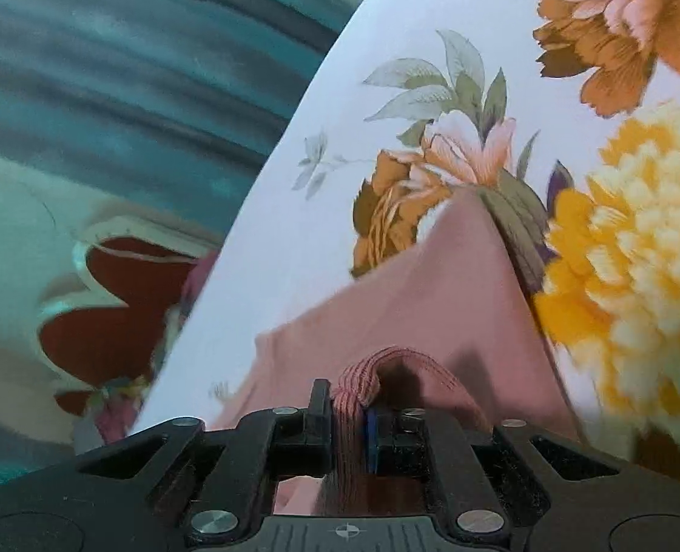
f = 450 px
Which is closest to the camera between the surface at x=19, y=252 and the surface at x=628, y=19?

That's the surface at x=628, y=19.

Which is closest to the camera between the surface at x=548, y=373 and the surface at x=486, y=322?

That's the surface at x=548, y=373.

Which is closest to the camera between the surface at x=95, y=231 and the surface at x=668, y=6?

That's the surface at x=668, y=6.

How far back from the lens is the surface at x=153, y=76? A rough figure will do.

It's 41 inches away.

